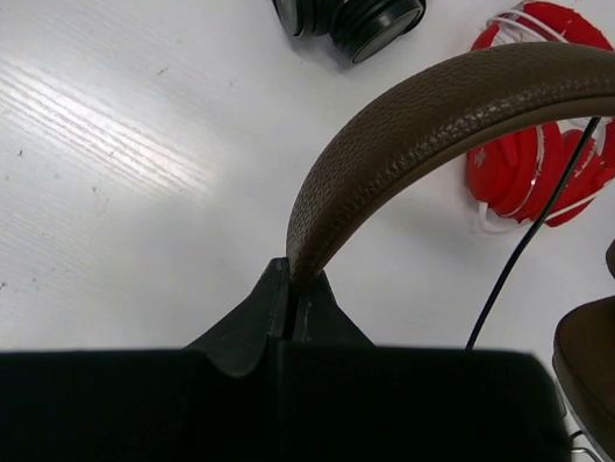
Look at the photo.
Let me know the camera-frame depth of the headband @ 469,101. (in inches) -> 3.8 inches
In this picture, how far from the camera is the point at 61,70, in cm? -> 31.0 centimeters
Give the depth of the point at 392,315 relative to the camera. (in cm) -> 39.3 centimeters
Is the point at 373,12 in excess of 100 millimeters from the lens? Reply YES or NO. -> YES
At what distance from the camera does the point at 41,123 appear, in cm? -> 30.9 centimeters
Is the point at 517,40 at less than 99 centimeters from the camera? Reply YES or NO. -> YES
